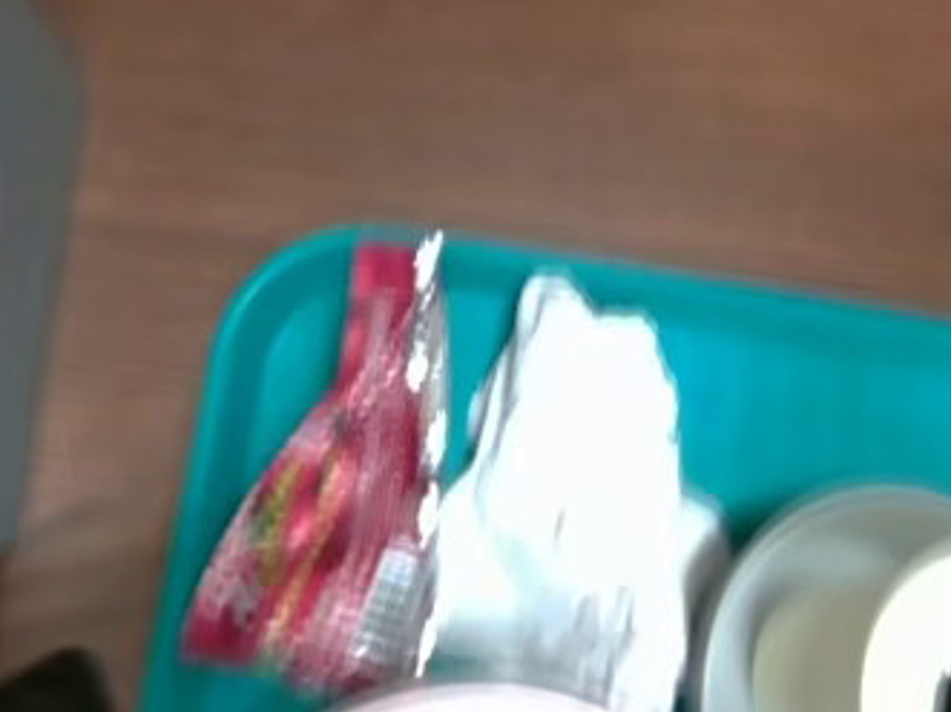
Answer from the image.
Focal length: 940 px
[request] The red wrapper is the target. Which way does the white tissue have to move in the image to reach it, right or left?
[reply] Left
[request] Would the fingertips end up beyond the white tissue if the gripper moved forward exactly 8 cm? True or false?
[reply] False
